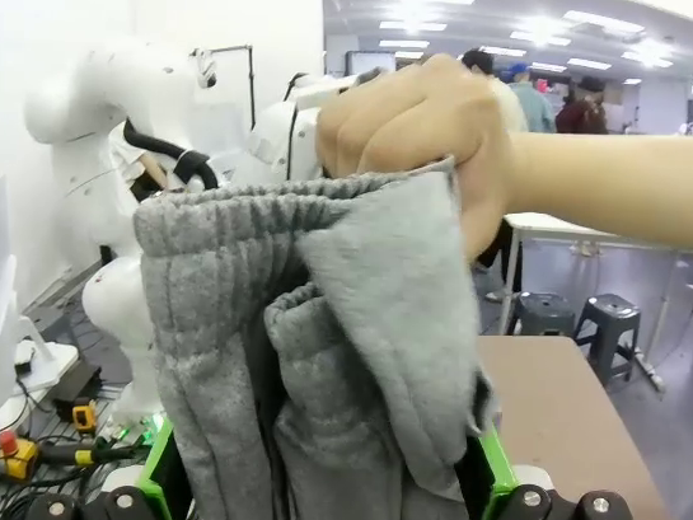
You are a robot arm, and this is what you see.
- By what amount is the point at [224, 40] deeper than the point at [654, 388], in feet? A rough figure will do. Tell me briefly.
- 4 ft farther.
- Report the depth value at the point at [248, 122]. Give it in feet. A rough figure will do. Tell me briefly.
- Depth: 8 ft.
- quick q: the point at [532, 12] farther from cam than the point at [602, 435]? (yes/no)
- yes
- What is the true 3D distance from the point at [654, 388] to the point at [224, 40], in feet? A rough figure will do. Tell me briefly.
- Approximately 13 ft.
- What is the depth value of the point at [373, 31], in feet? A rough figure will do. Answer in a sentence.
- That's 18 ft.
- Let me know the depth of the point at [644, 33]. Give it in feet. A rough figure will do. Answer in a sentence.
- That's 14 ft.
